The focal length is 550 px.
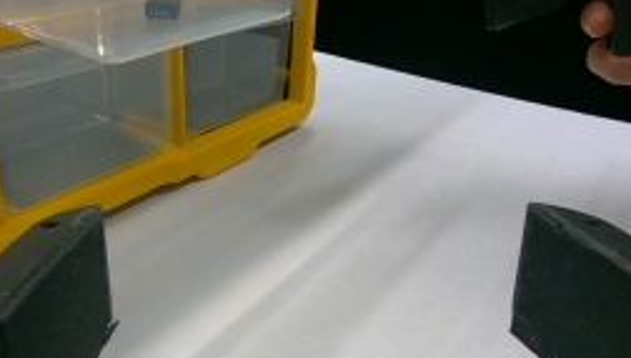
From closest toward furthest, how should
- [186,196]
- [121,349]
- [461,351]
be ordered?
[121,349] < [461,351] < [186,196]

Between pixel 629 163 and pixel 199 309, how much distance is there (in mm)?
370

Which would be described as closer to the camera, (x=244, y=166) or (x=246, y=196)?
(x=246, y=196)

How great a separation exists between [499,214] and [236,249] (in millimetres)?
175

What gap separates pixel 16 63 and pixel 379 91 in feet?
1.26

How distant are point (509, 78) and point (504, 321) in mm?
747

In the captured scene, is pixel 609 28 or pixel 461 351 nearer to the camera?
pixel 461 351

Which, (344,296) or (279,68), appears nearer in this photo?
(344,296)

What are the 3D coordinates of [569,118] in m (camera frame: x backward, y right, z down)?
(-0.538, 0.240, -0.057)

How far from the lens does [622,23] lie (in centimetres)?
19.1

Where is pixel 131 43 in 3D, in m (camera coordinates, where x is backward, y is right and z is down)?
(-0.181, -0.063, -0.046)

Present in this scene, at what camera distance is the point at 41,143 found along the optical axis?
0.26m

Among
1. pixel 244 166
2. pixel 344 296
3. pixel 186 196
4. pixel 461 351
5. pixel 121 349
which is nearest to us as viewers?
pixel 121 349

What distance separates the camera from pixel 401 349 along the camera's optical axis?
0.24 metres

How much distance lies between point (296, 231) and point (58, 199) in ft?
0.43

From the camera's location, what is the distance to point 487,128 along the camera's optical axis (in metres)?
0.49

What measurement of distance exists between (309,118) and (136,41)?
29.5 centimetres

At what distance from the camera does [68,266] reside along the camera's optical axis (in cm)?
7.9

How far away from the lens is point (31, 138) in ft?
0.84

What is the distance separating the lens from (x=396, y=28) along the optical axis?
99.7 cm

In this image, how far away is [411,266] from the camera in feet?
0.98

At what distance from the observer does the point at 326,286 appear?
0.28m

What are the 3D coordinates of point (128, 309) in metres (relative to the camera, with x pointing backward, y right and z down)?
(-0.243, -0.086, 0.060)
